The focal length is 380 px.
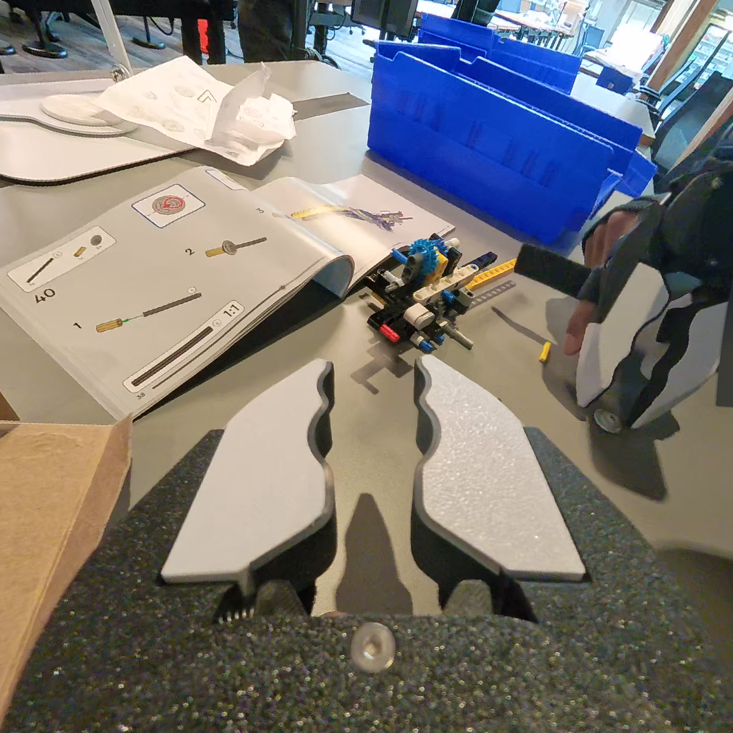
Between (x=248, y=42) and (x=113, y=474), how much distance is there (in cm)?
218.4

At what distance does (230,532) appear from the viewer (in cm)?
6.8

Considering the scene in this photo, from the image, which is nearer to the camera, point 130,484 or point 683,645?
point 683,645

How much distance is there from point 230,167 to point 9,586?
0.37 m

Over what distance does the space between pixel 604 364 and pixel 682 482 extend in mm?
90

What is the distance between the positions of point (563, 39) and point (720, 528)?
6491mm

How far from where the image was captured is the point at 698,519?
0.21m

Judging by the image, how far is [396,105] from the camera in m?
0.45

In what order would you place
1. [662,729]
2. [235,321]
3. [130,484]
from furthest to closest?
1. [235,321]
2. [130,484]
3. [662,729]

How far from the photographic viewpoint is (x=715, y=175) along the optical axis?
21.0cm

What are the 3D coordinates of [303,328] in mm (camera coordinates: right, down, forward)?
(-40, -23, 250)

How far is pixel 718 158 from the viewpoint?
0.707 feet

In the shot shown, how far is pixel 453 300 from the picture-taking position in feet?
0.86

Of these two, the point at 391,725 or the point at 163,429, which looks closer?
the point at 391,725

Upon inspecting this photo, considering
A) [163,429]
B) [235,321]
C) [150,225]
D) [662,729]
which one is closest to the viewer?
[662,729]

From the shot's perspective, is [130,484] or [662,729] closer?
[662,729]

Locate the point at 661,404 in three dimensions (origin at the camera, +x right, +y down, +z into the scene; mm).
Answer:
(184, 25, 230)

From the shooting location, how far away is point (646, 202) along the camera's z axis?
0.842 ft

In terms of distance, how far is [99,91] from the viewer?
1.363 ft

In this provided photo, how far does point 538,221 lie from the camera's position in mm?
423

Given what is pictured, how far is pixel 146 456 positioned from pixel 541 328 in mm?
294

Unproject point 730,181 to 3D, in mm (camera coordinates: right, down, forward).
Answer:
(199, -100, 208)

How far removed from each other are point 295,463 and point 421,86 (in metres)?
0.47
